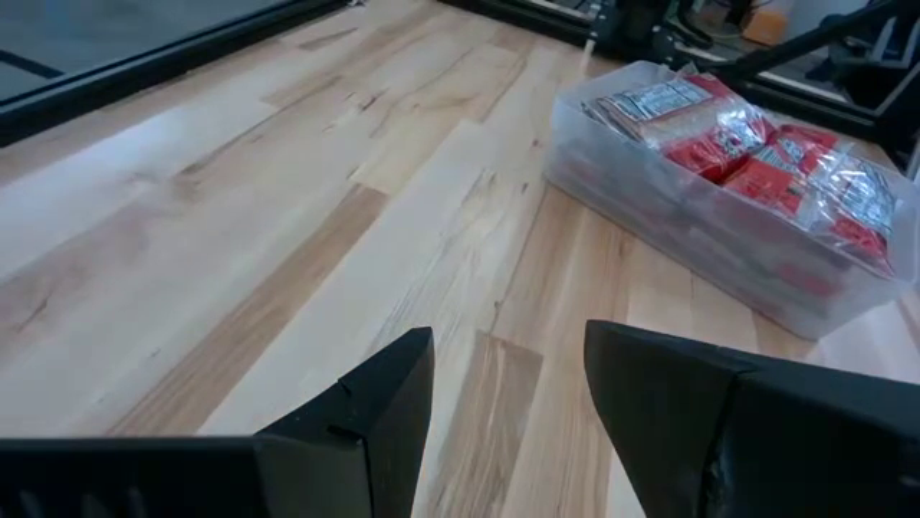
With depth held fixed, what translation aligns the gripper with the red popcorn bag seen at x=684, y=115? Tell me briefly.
About 17.3 centimeters right and 3.9 centimeters up.
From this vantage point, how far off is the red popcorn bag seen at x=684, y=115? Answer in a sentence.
It's roughly 38.7 centimeters from the lens.
